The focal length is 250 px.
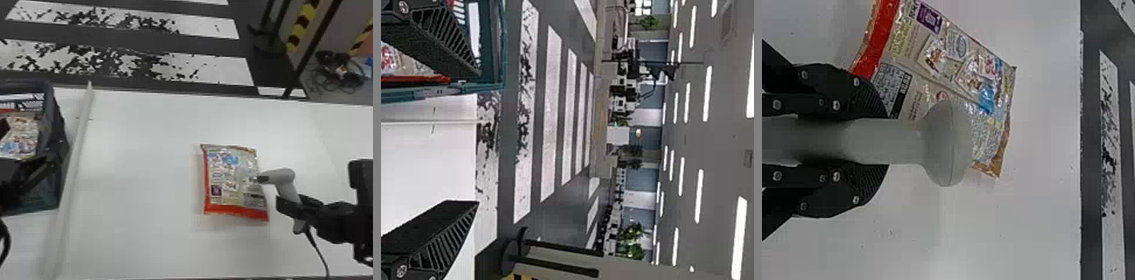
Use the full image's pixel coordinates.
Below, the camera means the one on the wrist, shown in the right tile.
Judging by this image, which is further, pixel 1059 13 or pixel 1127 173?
pixel 1127 173

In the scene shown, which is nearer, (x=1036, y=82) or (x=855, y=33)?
(x=855, y=33)

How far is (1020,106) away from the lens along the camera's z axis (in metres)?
0.427

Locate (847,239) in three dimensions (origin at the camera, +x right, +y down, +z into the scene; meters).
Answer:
(-0.097, 0.097, 0.252)

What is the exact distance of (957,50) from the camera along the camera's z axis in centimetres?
30.2

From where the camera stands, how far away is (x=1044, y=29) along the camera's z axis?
0.512m

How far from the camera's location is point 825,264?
0.239 m

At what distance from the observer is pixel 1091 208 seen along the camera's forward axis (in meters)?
1.918

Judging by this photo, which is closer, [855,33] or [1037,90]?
[855,33]

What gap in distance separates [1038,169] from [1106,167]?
84.79 inches

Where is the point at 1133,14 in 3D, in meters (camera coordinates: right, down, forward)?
(2.548, -1.733, 3.281)

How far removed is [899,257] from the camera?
277 millimetres

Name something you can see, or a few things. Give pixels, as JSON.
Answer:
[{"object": "scanner", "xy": [949, 143]}]

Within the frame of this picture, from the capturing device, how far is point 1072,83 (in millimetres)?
543

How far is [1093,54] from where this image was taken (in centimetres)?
235.5

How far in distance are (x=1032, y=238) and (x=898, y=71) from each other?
32.1cm

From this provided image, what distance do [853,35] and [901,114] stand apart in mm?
108

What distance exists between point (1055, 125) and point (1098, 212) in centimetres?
190.8
